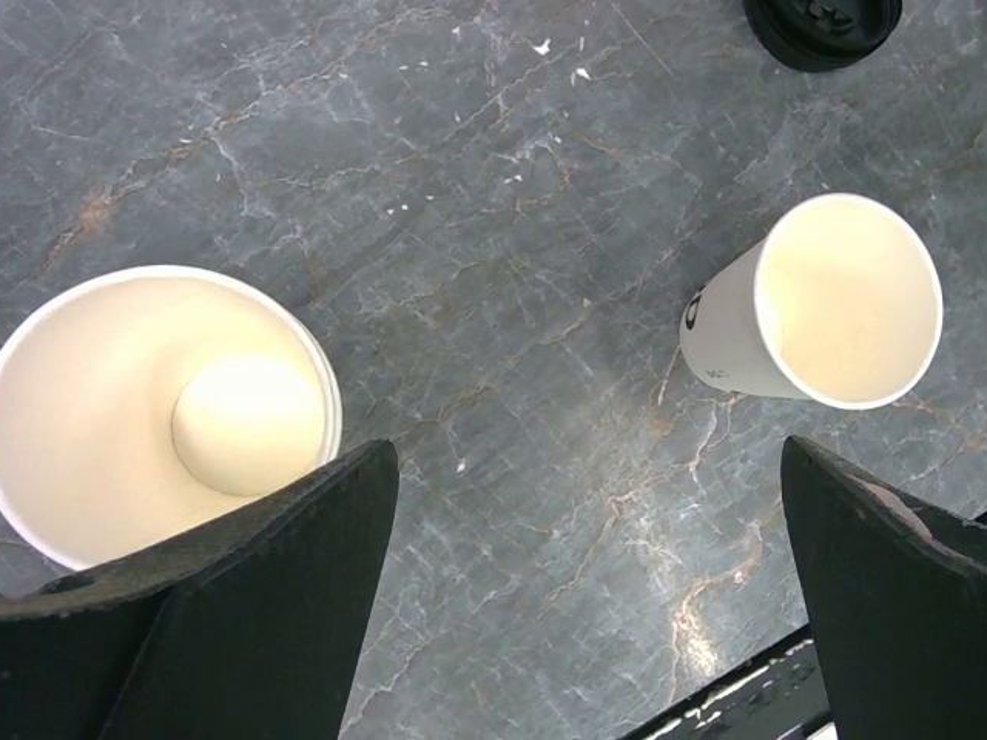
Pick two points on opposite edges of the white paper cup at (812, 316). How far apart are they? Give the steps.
Real size ≈ 8.5 cm
Endpoints: (800, 397), (831, 194)
Size in the image = √((831 − 800)² + (397 − 194)²) = 205 px
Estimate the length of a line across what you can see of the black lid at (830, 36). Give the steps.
Real size ≈ 7.6 cm
Endpoints: (757, 36), (887, 36)
Size in the image = 887 − 757 = 130 px
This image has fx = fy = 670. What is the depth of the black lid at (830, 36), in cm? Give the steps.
Depth = focal length × real size ÷ size in the image = 670 × 7.6 ÷ 130 = 39.2 cm
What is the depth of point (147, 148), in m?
0.30
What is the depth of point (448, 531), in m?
0.32
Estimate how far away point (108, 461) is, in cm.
20.9
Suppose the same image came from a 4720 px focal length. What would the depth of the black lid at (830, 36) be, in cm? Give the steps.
Depth = focal length × real size ÷ size in the image = 4720 × 7.6 ÷ 130 = 275.9 cm
